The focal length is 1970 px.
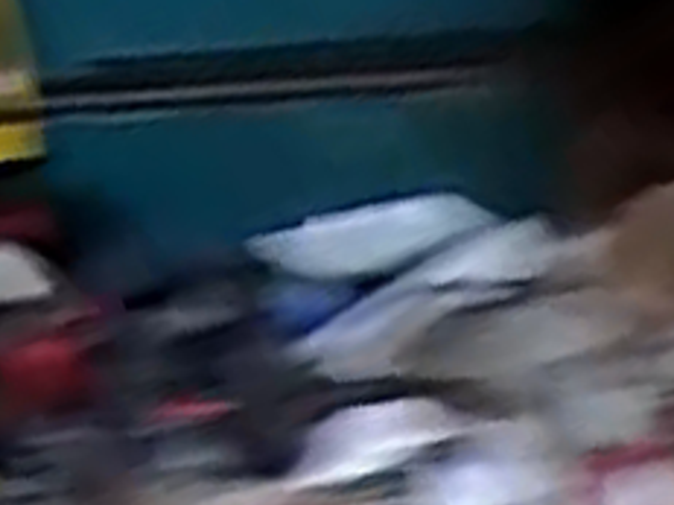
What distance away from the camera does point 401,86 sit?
81.6 cm

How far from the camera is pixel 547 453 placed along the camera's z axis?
829mm

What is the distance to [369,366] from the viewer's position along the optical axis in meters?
0.85

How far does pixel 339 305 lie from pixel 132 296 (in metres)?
0.09

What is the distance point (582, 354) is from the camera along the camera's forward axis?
0.83 meters

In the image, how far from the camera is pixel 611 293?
84.5 cm

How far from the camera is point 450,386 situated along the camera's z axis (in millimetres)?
840

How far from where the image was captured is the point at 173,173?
821 mm

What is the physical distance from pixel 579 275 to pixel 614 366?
0.05 m

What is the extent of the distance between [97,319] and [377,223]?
0.13 m

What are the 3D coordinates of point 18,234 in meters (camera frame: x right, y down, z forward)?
(-0.137, -0.007, 0.850)

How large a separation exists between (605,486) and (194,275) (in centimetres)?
19.7

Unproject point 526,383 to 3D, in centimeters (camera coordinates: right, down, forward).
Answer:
(8.1, 5.6, 83.5)

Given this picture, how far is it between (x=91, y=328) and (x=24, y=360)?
3.3cm

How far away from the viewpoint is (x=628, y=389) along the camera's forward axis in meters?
0.83

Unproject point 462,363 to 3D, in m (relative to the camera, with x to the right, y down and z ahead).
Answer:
(0.054, 0.048, 0.845)

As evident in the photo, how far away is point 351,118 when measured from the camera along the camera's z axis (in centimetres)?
82.1

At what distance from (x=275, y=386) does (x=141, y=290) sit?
71mm
